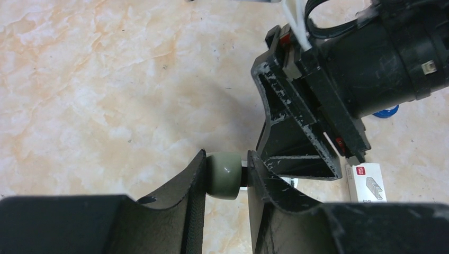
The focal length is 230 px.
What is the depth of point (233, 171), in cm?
12.8
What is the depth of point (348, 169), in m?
0.250
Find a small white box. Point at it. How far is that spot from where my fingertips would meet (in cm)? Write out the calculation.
Where the fingertips would meet: at (228, 156), depth ~ 14.9 cm
Small white box: at (365, 182), depth ~ 23.4 cm
Forward = object depth - fingertip depth = 23.4 - 14.9 = 8.5 cm
Right of the fingertips ~ 14.2 cm
Down from the fingertips ~ 3.8 cm
Total distance = sqrt(forward**2 + right**2 + down**2) = sqrt(8.5**2 + 14.2**2 + 3.8**2) = 17.0 cm
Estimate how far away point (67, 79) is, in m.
0.279
